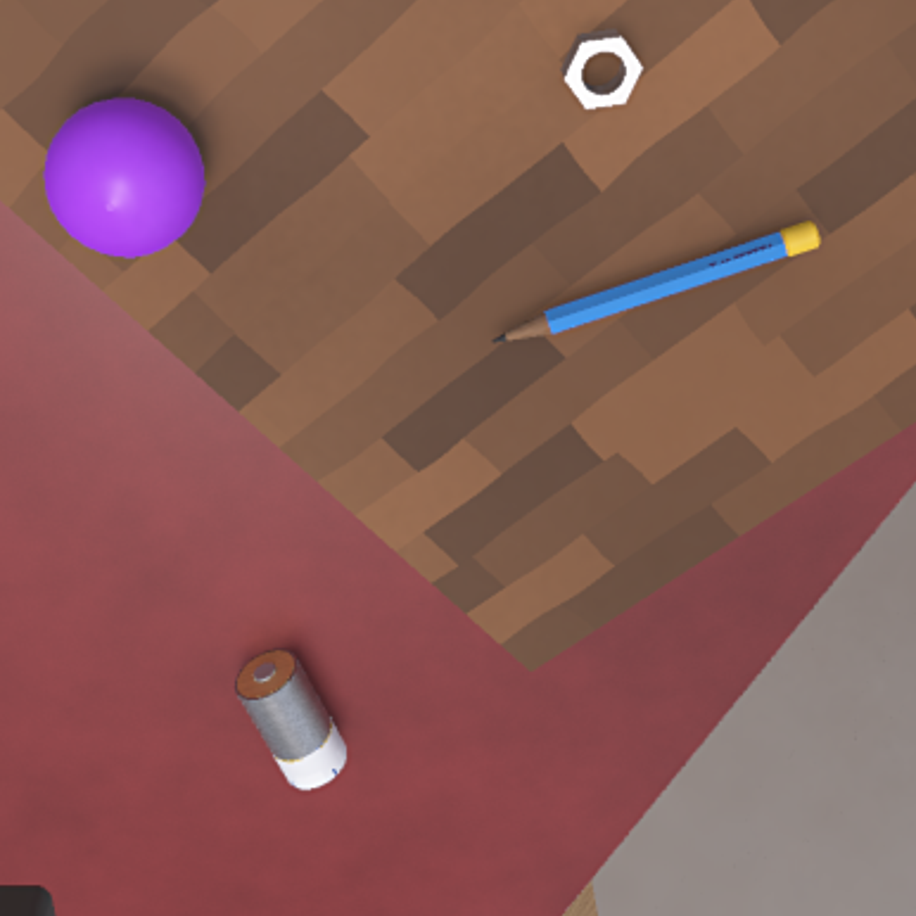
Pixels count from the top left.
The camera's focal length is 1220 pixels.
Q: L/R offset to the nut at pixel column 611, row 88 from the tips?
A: 57mm right
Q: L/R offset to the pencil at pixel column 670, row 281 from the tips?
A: 81mm right
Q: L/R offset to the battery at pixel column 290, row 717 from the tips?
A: 44mm left
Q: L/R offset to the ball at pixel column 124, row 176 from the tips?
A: 80mm left
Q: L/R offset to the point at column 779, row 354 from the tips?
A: 123mm right
